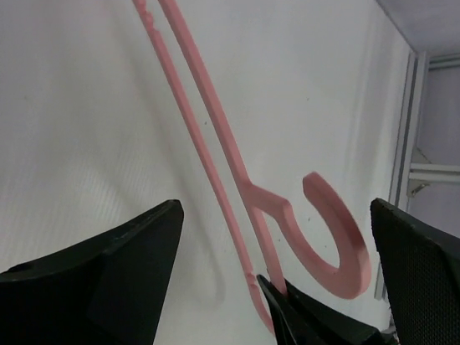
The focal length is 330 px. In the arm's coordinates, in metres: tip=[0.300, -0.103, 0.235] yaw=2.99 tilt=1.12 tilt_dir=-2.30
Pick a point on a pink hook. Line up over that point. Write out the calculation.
Pink hook: at (347, 281)
Where the gripper would land: (97, 185)
Gap right in the picture: about 0.033 m
Gap up in the picture: about -0.038 m
Picture right, in the arm's axes = (cos(yaw), sin(yaw)) = (cos(2.99), sin(2.99)) = (-0.989, 0.151)
Picture up, in the arm's axes = (-sin(yaw), cos(yaw)) = (-0.151, -0.989)
Move = gap right * picture right + gap up * picture up = 0.033 * (-0.989, 0.151) + (-0.038) * (-0.151, -0.989) = (-0.027, 0.043) m
New position = tip + move = (0.300, -0.103) + (-0.027, 0.043) = (0.273, -0.060) m
Distance to move = sqrt((-0.027)^2 + 0.043^2) = 0.051 m
Lined up before moving (within 0.02 m)? 0.051 >= 0.02, so no
